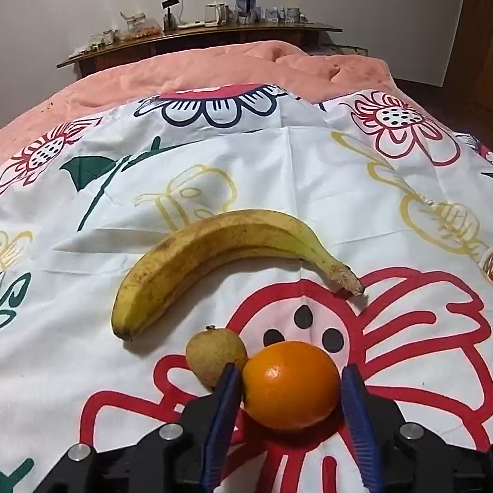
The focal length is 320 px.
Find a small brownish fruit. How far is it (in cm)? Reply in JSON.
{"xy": [216, 358], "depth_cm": 12.6}
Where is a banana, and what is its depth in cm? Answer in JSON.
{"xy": [210, 261], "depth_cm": 16.6}
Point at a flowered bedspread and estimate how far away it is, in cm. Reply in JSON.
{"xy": [344, 199], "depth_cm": 19.4}
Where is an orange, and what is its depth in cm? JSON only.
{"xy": [291, 386], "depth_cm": 11.2}
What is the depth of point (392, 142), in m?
0.382
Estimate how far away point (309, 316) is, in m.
0.159
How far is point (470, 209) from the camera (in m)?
0.329
